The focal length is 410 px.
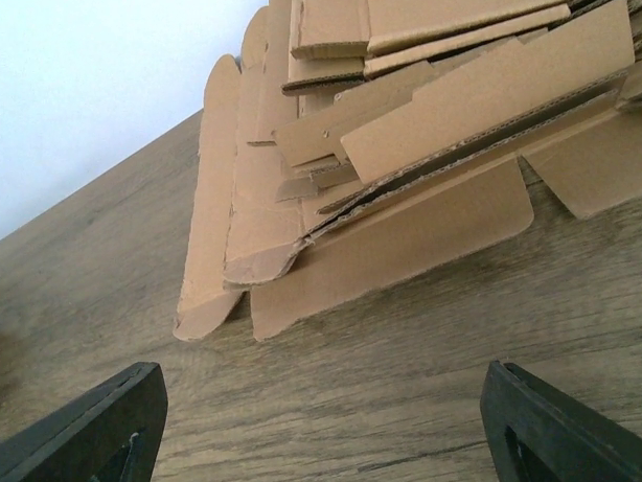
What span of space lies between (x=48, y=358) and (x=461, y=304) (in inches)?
14.40

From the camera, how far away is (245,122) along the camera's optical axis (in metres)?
0.37

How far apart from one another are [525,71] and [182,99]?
428 mm

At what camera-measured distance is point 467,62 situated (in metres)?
0.18

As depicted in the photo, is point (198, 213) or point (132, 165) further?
point (132, 165)

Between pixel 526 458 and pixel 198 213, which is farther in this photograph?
pixel 198 213

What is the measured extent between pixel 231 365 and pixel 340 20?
0.23 meters

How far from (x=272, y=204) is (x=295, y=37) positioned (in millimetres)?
112

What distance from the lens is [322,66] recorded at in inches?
9.39

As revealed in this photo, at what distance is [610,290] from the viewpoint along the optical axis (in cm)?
16.4

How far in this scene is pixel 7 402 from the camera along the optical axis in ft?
1.19

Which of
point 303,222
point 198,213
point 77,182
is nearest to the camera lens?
point 303,222

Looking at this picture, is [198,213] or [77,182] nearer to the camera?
[198,213]

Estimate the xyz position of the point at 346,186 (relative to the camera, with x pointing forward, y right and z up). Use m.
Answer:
(0.251, 0.016, 0.033)

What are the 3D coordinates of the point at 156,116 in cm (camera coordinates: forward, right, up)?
(51.5, -21.0, 15.8)

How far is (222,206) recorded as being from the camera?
336 millimetres

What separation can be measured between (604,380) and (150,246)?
0.35 m

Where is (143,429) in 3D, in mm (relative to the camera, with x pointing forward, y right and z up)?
(85, -37, -40)

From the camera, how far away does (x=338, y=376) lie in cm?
20.7

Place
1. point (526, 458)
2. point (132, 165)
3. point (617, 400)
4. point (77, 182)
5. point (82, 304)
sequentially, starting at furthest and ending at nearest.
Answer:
1. point (77, 182)
2. point (132, 165)
3. point (82, 304)
4. point (617, 400)
5. point (526, 458)

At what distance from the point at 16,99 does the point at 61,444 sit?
0.56 m

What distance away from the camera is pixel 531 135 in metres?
0.20

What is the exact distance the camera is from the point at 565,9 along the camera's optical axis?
0.17 m
